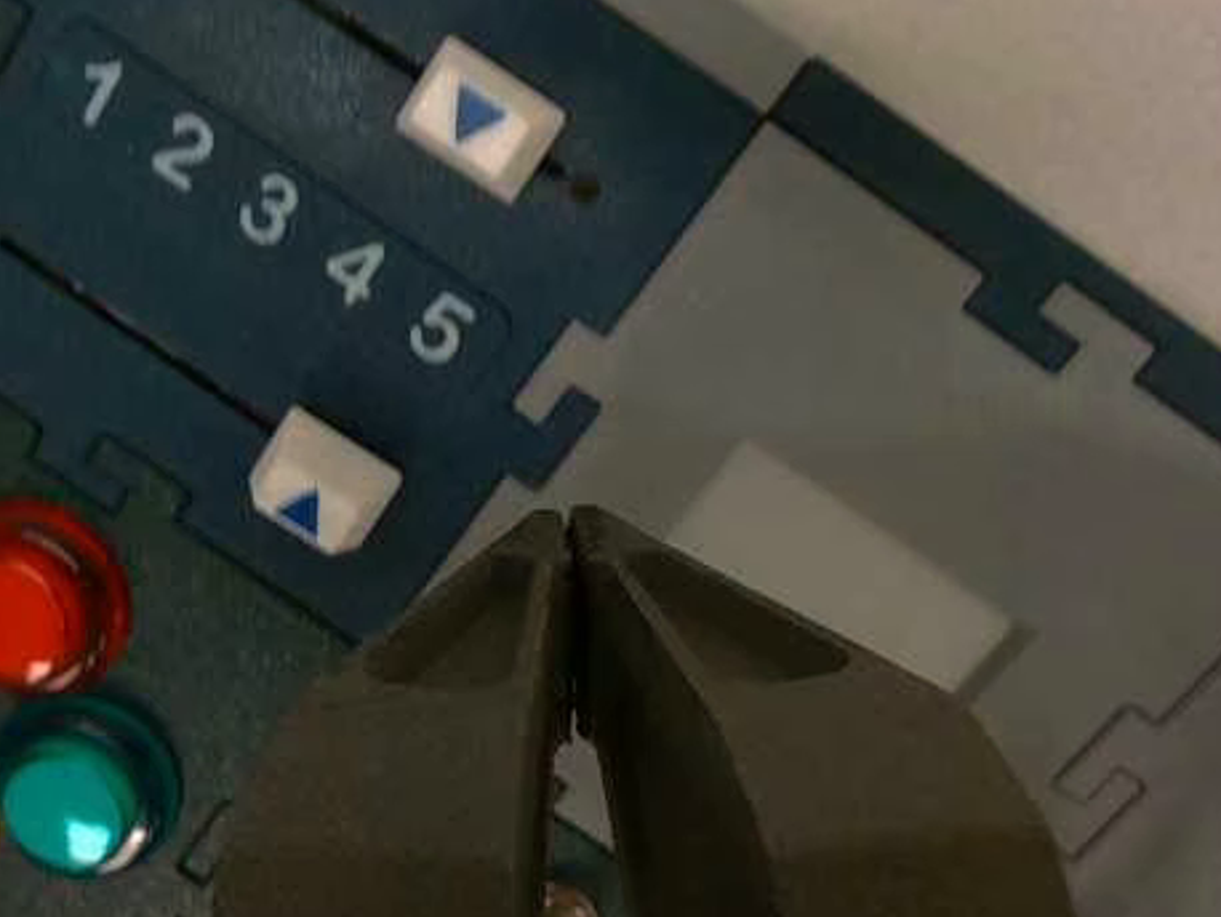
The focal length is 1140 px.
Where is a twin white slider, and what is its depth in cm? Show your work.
Position in the image: (299, 486)
Endpoints: (262, 449), (377, 522)
Apparent span = √((377 - 262)² + (522 - 449)²) = 136 px
Real span ≈ 1.9 cm
Depth = focal length × real span / apparent span = 1140 × 1.9 / 136 = 15.9 cm
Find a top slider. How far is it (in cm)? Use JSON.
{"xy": [481, 118], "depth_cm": 14.1}
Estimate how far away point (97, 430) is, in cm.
17.1
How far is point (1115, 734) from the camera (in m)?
0.16
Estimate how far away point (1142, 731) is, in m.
0.16
